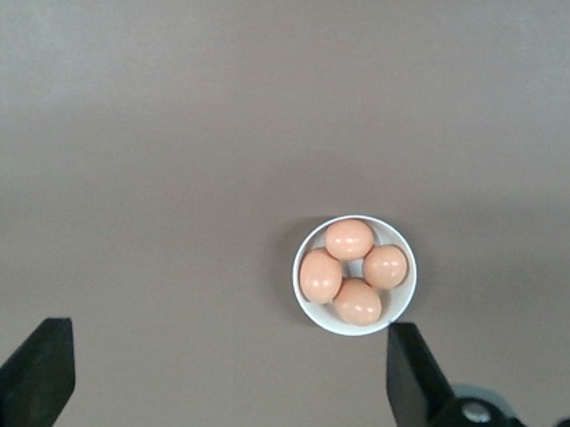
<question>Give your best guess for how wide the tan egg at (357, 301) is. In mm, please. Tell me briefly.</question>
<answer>The width of the tan egg at (357, 301) is 44 millimetres.</answer>
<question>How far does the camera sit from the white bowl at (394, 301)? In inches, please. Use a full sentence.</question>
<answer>The camera sees the white bowl at (394, 301) at a depth of 20.6 inches.</answer>
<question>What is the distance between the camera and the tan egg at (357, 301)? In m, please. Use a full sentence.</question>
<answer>The distance between the lens and the tan egg at (357, 301) is 0.509 metres.</answer>
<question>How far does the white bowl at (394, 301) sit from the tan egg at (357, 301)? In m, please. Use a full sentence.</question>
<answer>The white bowl at (394, 301) lies at a distance from the tan egg at (357, 301) of about 0.042 metres.</answer>
